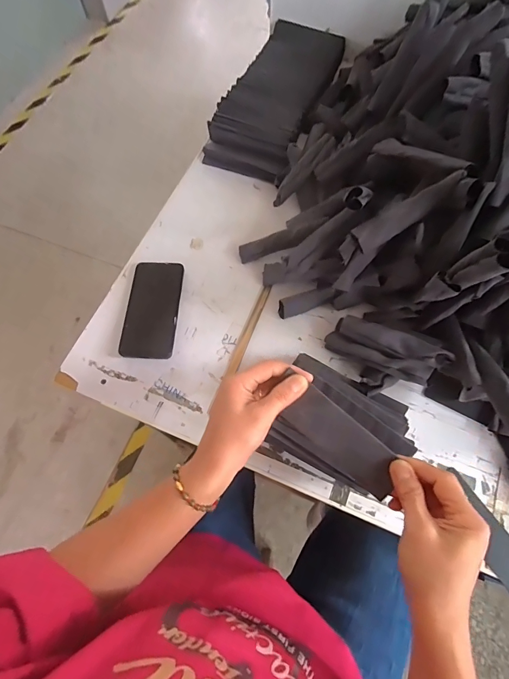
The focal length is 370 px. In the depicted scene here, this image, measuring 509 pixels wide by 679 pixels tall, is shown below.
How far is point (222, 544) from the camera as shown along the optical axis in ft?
1.757

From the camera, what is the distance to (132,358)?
549 mm

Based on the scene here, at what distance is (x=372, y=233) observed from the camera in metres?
0.479

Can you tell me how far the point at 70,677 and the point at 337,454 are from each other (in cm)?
26.9

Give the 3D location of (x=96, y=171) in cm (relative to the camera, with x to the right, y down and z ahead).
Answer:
(-84.1, -89.6, 196.9)

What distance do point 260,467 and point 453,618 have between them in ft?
0.846

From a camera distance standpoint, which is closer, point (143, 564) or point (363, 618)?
point (143, 564)

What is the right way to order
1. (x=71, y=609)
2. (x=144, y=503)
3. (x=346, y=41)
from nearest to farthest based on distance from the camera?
(x=71, y=609)
(x=144, y=503)
(x=346, y=41)

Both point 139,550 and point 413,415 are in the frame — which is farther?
point 413,415

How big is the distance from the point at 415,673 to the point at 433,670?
0.127 feet

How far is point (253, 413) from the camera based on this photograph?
34.5cm

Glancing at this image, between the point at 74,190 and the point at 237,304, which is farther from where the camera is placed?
the point at 74,190

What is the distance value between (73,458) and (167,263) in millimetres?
930

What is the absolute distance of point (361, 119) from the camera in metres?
0.642

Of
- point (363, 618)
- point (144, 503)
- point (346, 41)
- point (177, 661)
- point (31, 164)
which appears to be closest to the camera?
point (177, 661)

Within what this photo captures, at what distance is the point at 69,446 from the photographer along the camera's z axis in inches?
49.02

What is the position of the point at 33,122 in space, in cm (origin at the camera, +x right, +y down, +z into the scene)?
(-114.0, -112.0, 190.7)

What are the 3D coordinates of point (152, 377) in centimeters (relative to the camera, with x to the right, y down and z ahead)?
(-14.9, 5.5, 53.9)

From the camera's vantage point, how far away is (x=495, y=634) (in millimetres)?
1080

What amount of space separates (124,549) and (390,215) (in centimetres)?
48.1

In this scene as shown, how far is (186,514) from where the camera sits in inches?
13.70

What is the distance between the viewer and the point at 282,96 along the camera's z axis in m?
0.727

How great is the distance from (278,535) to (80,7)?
2.858 meters
